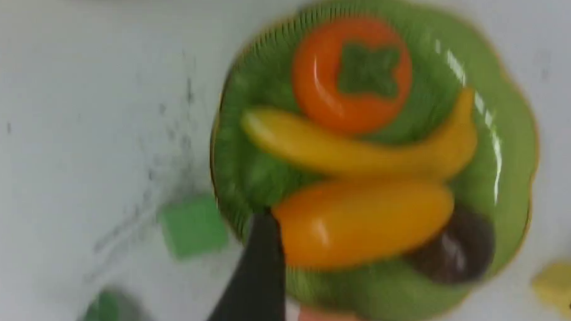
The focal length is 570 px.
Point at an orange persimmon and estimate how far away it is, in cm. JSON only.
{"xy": [353, 68], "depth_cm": 39.0}
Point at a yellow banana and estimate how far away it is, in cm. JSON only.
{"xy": [325, 152], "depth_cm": 39.5}
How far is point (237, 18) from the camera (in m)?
0.427
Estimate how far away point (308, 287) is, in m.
0.386
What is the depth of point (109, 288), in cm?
37.7
